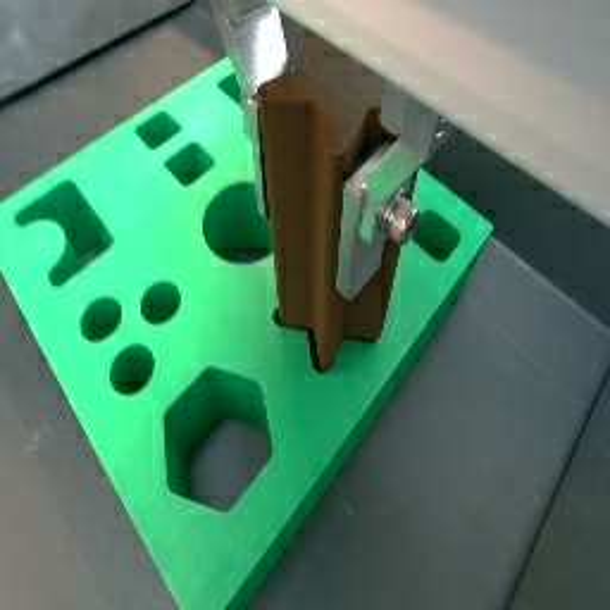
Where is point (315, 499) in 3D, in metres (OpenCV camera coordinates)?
(0.009, 0.075, 0.191)

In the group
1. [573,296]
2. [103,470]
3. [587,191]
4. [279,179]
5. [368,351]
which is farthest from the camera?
[573,296]

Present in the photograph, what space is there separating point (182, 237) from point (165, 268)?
0.019 metres

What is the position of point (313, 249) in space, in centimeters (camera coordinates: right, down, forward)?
(0.6, -1.7, 15.3)

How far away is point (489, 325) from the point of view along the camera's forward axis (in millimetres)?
260

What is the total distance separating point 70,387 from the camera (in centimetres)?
18.1

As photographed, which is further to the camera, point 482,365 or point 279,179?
point 482,365

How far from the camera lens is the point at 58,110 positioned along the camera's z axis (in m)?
0.354

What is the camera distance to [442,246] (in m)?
0.245

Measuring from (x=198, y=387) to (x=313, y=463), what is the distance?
66 mm

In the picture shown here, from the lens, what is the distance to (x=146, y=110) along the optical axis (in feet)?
0.906

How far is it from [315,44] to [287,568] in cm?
18.5

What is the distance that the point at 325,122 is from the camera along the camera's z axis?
0.378ft

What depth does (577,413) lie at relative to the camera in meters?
0.233

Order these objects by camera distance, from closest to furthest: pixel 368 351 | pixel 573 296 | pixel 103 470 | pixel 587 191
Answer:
pixel 587 191 < pixel 368 351 < pixel 103 470 < pixel 573 296

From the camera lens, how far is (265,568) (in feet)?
0.569

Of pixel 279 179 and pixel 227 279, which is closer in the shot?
pixel 279 179

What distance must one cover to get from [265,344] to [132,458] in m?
0.074

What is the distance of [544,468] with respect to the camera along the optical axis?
21.8 cm

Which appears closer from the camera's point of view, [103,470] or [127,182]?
[103,470]

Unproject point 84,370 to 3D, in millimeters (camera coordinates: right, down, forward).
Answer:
(-107, 25, 185)

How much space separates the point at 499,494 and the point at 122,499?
199 mm

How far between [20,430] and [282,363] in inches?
6.59
